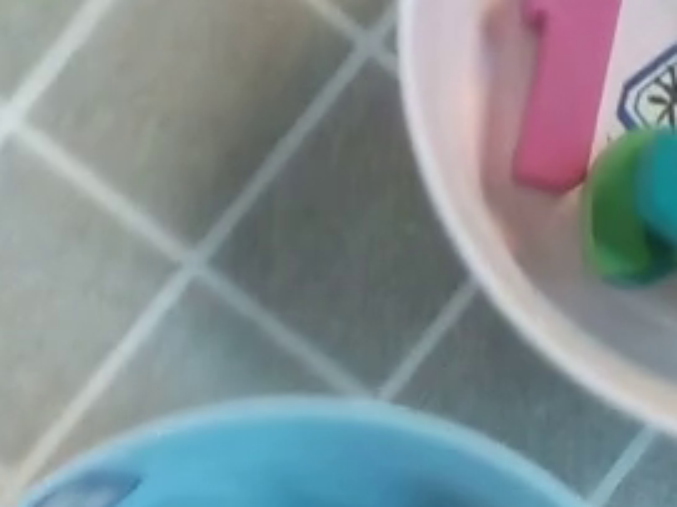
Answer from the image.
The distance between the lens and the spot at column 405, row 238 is 24.8 cm.
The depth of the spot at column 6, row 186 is 25.0 cm.
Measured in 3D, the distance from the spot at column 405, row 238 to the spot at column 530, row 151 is 2.6 cm.
